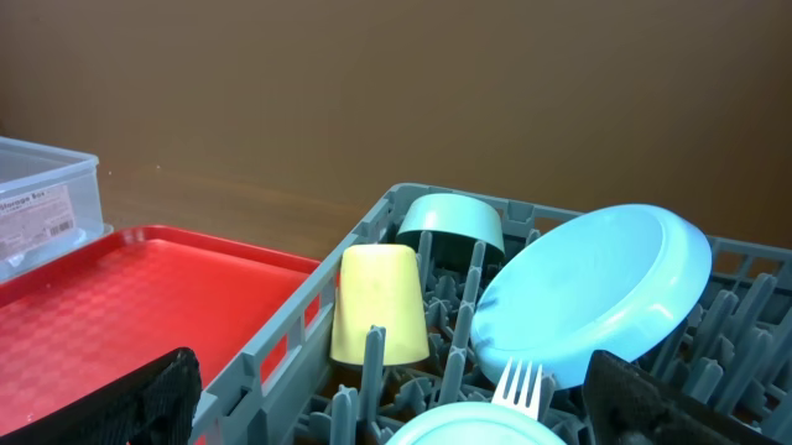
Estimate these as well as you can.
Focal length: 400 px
<question>Determine the axial distance between the fingertips and the cup at (380, 298). (Unit: centimeters)</question>
<answer>Roughly 16.7 centimeters.</answer>
<question>In the left-right direction, how far is the cup at (380, 298) from the fingers, in centimeters?</question>
<answer>Left: 0.9 centimeters.</answer>
